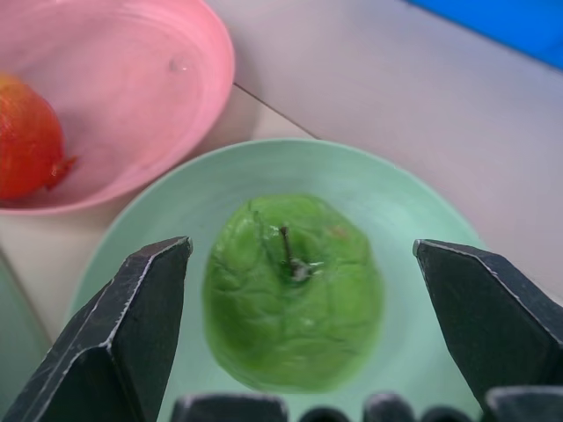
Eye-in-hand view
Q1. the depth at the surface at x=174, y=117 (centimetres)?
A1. 21.4 centimetres

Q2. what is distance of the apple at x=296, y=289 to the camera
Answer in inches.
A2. 4.0 inches

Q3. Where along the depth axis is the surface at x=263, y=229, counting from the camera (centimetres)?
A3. 10.4 centimetres

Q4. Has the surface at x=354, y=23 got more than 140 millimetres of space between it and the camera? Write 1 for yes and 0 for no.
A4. 1

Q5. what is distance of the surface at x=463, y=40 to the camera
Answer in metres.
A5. 0.277 metres

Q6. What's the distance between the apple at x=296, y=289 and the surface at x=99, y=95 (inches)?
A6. 7.8 inches

